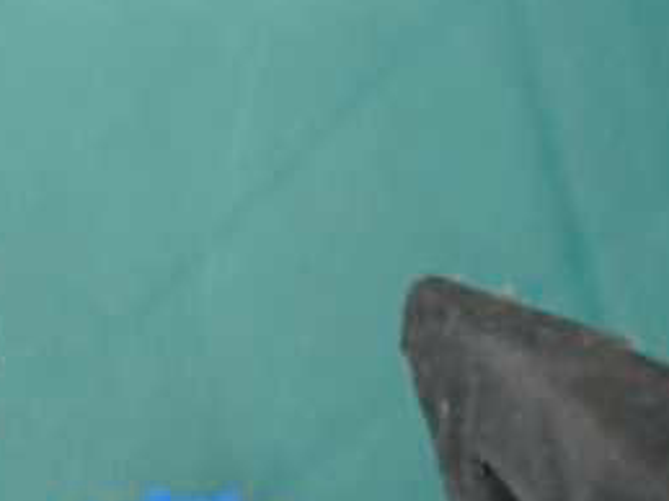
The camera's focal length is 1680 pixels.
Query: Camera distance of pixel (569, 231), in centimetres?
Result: About 29.5cm.
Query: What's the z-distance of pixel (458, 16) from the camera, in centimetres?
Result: About 31.6cm.
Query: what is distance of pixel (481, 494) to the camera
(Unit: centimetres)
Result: About 13.9cm.
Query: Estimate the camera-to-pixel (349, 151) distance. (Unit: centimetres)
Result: About 29.7cm.
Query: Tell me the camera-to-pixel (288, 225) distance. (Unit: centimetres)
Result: About 28.8cm.
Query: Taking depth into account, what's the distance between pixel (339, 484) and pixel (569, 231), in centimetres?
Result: About 6.4cm.
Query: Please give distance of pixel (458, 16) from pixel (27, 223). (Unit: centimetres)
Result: About 9.1cm.
